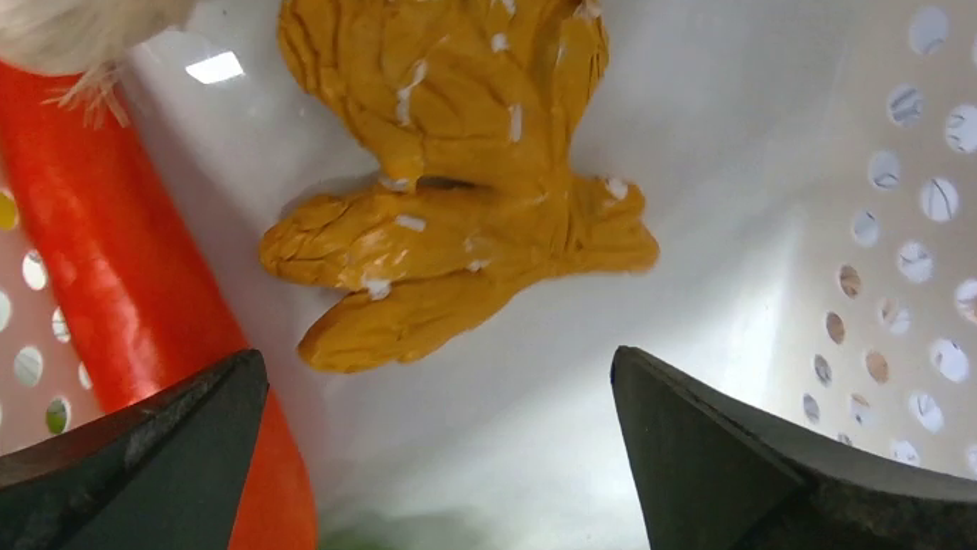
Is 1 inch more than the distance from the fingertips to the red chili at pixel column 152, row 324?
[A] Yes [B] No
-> [B]
